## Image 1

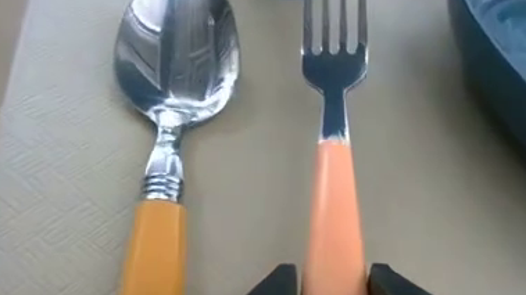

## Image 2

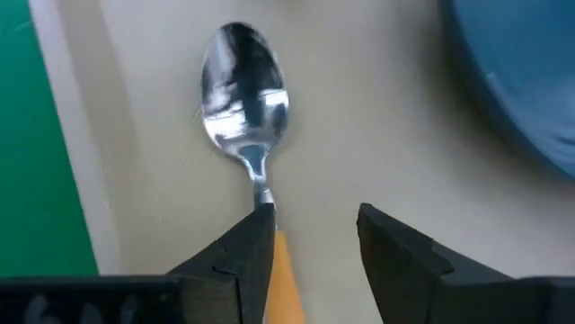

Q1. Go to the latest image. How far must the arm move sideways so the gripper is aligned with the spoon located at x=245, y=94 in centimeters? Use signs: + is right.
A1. -3.4

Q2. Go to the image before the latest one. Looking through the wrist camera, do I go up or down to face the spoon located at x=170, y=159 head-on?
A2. up

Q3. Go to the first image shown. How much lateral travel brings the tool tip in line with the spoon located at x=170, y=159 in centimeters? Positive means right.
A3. -4.7

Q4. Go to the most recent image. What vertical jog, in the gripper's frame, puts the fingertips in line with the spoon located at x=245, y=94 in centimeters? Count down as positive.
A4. -3.8

